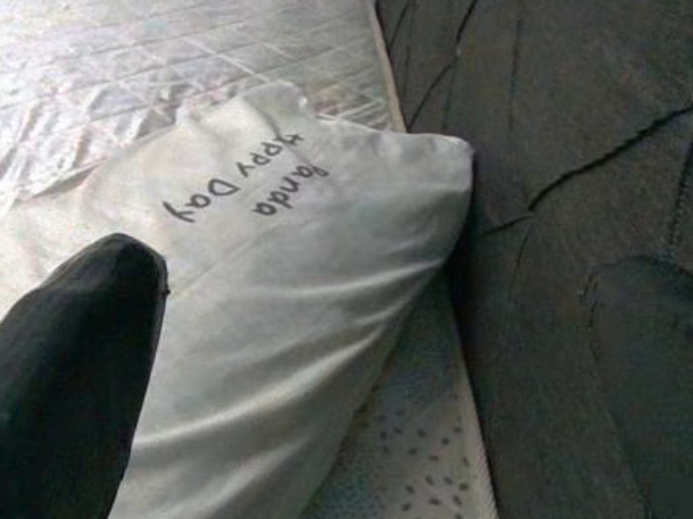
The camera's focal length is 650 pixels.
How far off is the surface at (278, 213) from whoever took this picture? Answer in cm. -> 46.6 cm, roughly.
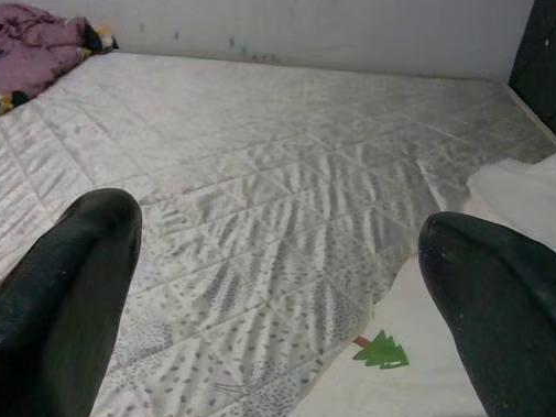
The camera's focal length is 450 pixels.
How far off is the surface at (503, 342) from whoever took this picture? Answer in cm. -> 7.5 cm, roughly.
